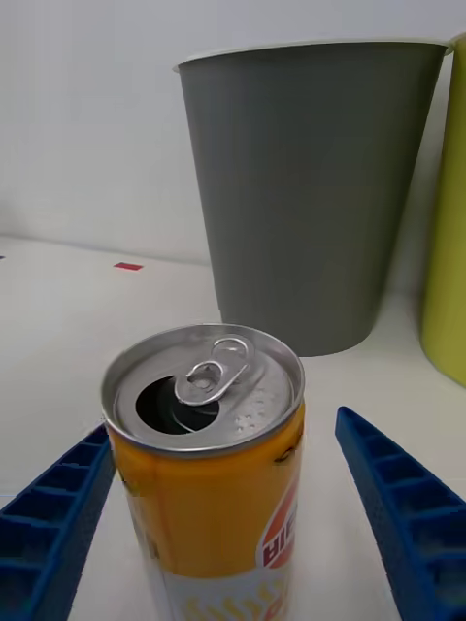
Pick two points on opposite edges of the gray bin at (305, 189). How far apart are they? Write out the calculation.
Actual size ≈ 23.0 cm
Edge pixels: (310, 43), (340, 350)
Size in the image = √((340 - 310)² + (350 - 43)²) = 308 px
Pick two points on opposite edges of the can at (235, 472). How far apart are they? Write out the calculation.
Actual size ≈ 4.5 cm
Edge pixels: (118, 472), (300, 472)
Size in the image = 300 - 118 = 182 px
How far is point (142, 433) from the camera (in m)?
0.083
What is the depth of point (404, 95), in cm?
23.3
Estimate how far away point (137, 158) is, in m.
0.524
